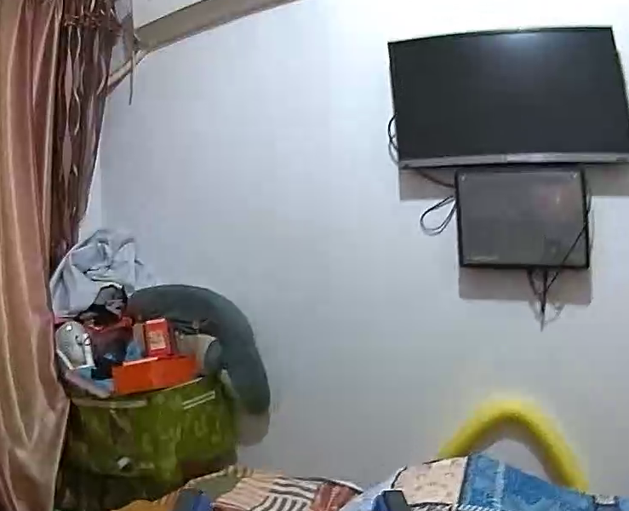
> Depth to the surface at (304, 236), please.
183.5 centimeters
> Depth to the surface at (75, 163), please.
207.3 centimeters
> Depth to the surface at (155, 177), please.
212.8 centimeters
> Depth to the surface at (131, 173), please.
218.6 centimeters
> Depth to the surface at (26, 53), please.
187.5 centimeters
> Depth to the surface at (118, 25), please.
218.4 centimeters
